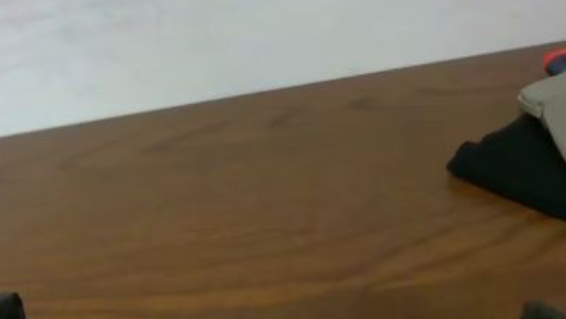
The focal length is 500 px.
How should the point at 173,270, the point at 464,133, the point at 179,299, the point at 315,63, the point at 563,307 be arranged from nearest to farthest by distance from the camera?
the point at 563,307, the point at 179,299, the point at 173,270, the point at 464,133, the point at 315,63

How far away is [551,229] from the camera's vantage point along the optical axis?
340 millimetres

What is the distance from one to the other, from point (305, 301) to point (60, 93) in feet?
1.444

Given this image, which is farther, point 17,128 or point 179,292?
point 17,128

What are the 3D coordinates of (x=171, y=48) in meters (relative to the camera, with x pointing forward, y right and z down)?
(0.577, -0.131, -0.131)

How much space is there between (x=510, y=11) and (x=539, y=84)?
16.1 cm

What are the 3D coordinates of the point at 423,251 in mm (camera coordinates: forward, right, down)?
(342, 96, 63)

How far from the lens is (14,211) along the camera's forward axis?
46.8cm

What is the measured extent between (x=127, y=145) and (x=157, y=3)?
16.3 cm

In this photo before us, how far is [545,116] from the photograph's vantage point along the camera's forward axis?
39.8cm

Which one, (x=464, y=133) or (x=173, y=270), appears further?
(x=464, y=133)

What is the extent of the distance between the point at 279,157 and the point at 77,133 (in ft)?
0.925

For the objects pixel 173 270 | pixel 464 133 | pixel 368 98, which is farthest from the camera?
pixel 368 98

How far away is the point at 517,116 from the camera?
469 millimetres

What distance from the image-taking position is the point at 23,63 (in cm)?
58.1

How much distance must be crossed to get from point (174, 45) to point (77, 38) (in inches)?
4.46

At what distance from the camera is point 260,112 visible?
56.9 centimetres

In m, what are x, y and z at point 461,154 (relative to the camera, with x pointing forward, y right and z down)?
(0.404, 0.144, -0.004)

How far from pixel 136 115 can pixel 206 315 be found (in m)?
0.360

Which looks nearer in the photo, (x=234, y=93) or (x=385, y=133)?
(x=385, y=133)

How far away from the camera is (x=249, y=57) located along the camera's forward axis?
587 millimetres

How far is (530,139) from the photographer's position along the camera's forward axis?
401 mm

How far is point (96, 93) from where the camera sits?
604 mm
